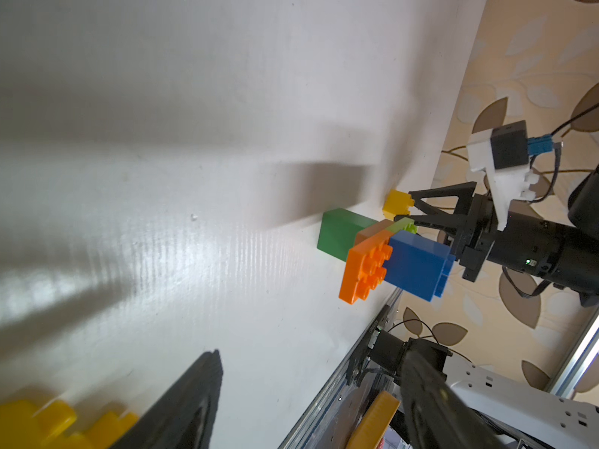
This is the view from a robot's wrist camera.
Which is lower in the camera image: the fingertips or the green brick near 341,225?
the fingertips

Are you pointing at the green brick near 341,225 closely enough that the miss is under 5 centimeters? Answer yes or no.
yes

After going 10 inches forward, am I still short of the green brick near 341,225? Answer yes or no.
no

